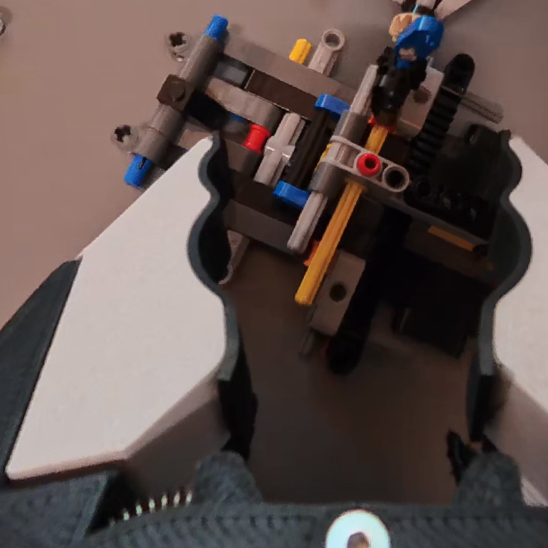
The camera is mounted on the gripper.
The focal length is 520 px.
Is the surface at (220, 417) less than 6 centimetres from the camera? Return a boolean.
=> false
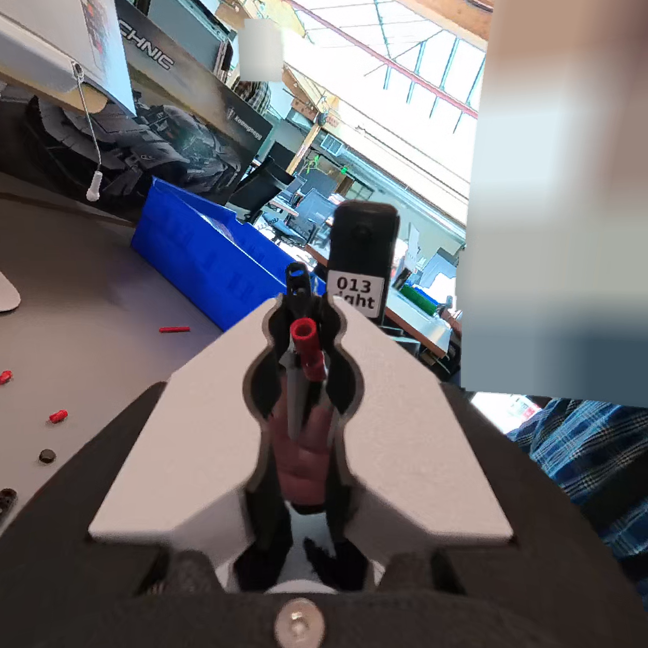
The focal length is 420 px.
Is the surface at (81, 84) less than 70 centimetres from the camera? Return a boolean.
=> true
